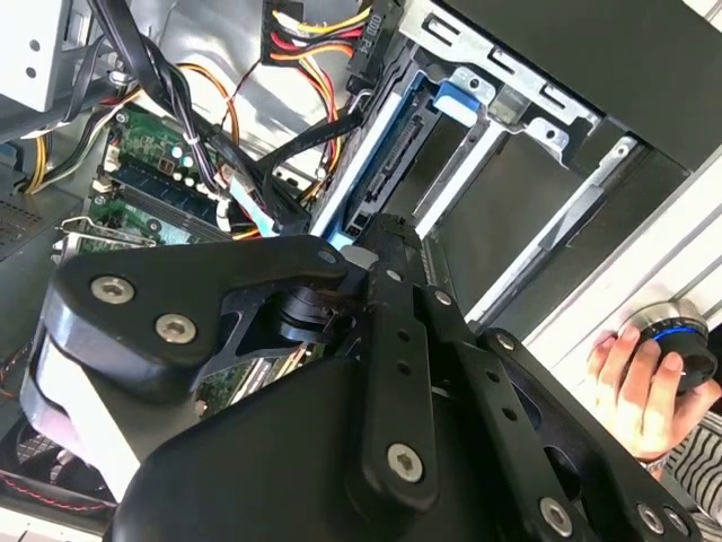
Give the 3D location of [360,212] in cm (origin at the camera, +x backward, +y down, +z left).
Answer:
(-19.5, -2.4, -0.1)

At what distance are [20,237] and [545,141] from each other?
1.074ft

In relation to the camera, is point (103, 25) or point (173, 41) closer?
point (103, 25)

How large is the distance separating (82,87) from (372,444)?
0.846 feet

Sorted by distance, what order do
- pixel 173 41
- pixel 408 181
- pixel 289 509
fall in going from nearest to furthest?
1. pixel 289 509
2. pixel 408 181
3. pixel 173 41

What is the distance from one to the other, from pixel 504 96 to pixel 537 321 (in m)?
0.10

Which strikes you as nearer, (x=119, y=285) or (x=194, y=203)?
(x=119, y=285)

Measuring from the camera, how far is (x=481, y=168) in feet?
1.08

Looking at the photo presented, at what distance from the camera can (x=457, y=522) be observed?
0.215ft

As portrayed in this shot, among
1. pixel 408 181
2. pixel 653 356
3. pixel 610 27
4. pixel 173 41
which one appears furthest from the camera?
pixel 653 356

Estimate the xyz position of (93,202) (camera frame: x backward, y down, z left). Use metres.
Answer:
(-0.346, -0.052, 0.207)

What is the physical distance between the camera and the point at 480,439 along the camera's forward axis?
0.262 feet

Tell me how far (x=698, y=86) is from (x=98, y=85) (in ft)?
0.98

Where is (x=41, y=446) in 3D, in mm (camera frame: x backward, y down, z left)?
(-332, 133, 238)

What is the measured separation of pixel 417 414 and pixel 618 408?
0.40m

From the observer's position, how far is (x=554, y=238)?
0.18 meters

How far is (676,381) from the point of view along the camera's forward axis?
1.189 feet

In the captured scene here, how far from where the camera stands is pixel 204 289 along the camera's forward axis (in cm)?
8.2

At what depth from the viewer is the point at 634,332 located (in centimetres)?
39.2

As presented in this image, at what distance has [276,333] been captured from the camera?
0.11 metres

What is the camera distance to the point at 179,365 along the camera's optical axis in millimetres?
67

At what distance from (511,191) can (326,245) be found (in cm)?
17.8
